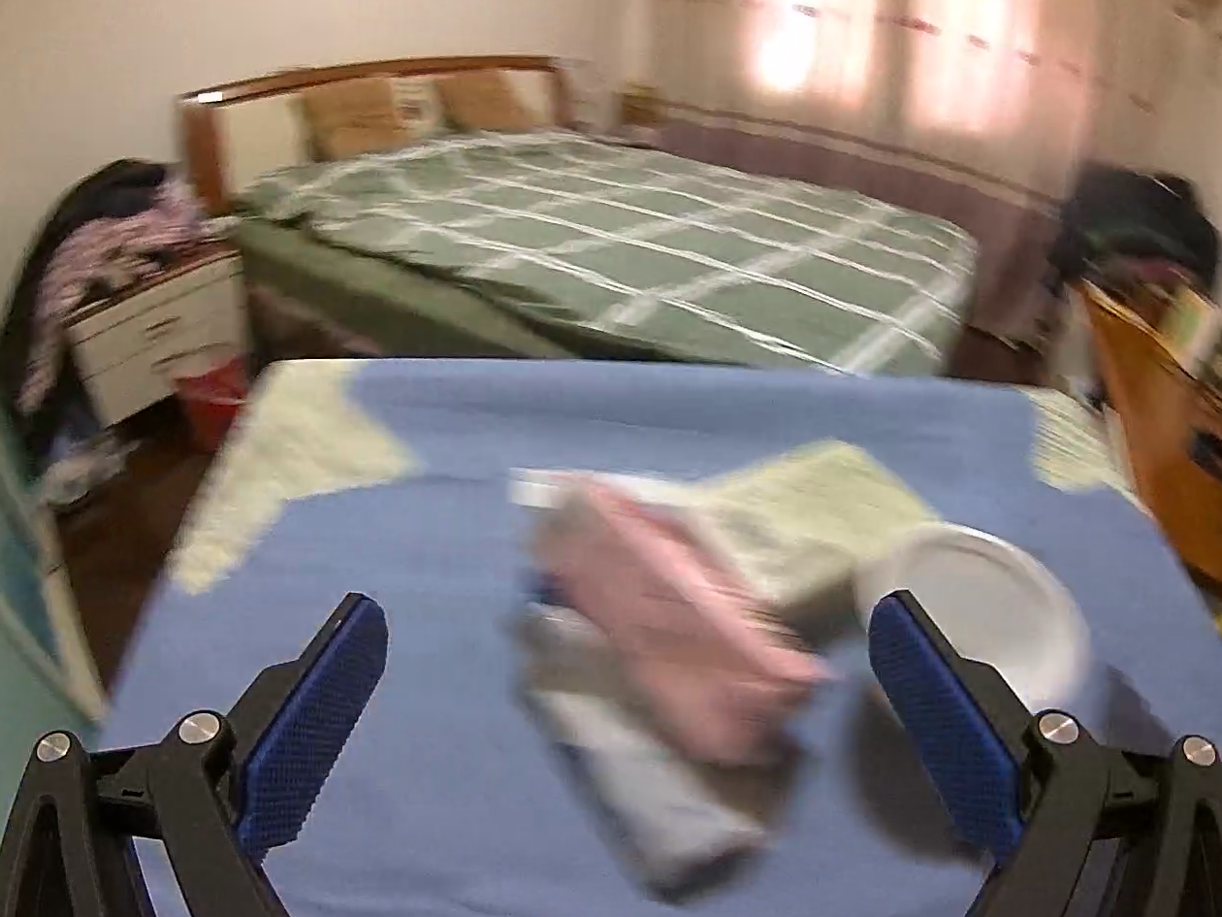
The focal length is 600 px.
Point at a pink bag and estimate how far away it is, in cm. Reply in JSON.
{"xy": [720, 672], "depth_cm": 17.4}
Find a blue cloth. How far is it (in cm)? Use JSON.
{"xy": [466, 900], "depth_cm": 14.4}
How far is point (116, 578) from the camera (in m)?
1.05
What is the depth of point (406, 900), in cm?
14.0
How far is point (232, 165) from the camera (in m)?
1.61
